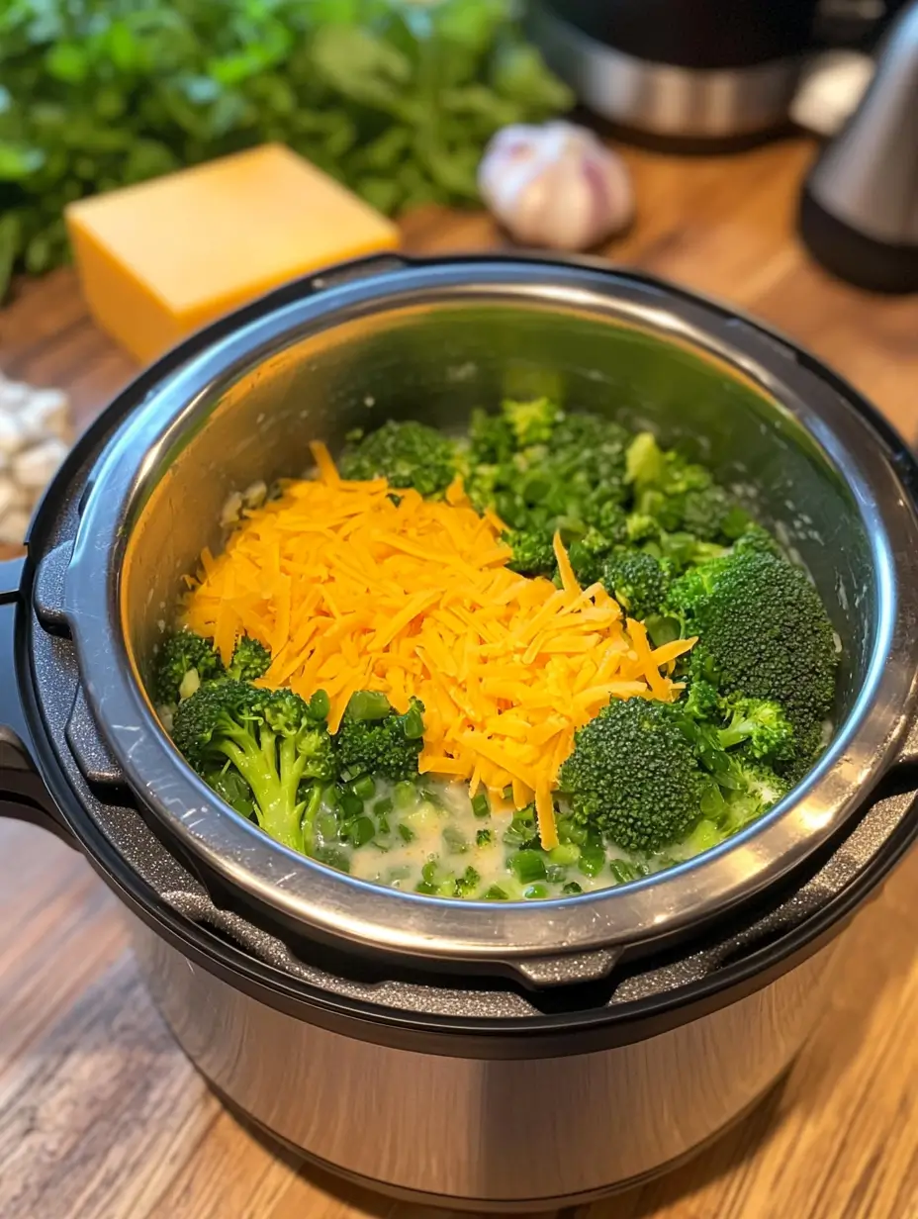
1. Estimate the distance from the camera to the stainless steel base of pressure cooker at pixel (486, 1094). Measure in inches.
22.2
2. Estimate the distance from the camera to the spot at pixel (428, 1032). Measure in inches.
20.6
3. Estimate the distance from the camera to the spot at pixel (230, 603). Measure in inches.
25.9
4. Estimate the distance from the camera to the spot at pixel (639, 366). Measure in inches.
27.9
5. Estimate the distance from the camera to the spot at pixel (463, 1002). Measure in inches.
20.7
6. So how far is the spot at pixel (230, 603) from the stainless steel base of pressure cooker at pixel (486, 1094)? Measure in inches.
8.2
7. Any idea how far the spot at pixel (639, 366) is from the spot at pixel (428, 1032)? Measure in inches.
12.0
